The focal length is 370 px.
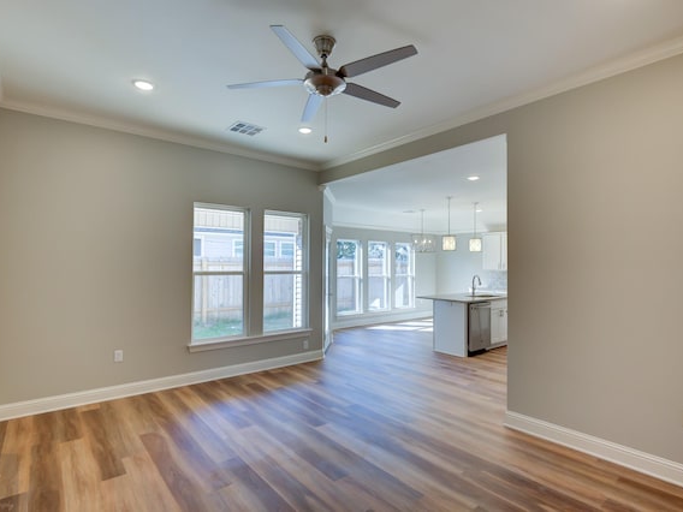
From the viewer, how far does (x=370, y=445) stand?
2935 millimetres

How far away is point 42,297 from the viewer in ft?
11.6

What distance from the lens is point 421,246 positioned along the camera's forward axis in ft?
26.3

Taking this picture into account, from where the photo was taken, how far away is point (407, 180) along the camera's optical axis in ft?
19.3

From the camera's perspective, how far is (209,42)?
249 centimetres

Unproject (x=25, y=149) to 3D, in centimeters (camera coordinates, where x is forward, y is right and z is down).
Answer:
(346, -297, -100)

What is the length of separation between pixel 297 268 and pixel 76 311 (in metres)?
2.76

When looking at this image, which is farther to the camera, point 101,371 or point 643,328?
point 101,371

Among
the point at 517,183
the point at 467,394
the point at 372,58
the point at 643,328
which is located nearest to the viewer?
the point at 372,58

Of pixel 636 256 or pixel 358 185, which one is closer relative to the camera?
pixel 636 256

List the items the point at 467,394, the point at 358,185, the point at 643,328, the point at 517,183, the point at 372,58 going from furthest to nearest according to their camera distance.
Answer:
the point at 358,185, the point at 467,394, the point at 517,183, the point at 643,328, the point at 372,58

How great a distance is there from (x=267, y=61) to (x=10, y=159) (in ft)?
8.69

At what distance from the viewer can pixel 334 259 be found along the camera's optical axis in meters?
8.55

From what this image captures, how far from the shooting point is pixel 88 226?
3.77m

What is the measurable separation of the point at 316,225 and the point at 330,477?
12.3ft

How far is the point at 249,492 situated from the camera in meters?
2.31

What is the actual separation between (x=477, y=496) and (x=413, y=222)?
8385 millimetres

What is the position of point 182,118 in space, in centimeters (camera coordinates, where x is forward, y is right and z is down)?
(382, -165, -142)

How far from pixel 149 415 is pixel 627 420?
12.9 ft

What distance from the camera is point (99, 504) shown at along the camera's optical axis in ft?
7.06

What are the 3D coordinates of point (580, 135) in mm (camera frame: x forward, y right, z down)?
(2927, 1853, -940)

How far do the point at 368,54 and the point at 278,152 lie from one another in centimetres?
253

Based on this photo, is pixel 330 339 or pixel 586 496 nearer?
pixel 586 496
